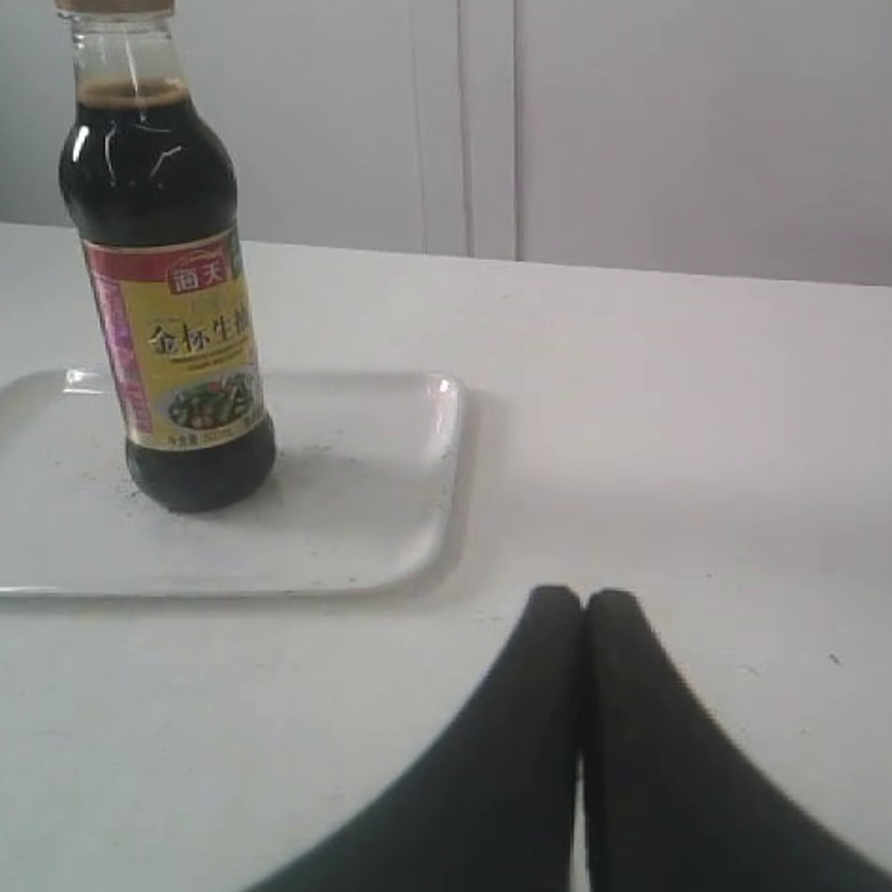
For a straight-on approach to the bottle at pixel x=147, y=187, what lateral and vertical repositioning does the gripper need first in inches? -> Left 6.6 inches and up 1.0 inches.
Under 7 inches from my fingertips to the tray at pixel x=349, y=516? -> No.
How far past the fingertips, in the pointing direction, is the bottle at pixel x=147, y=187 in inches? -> 10.8 inches.
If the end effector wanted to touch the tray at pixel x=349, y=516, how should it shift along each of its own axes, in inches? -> Left 4.2 inches, down 5.1 inches and forward 11.7 inches.
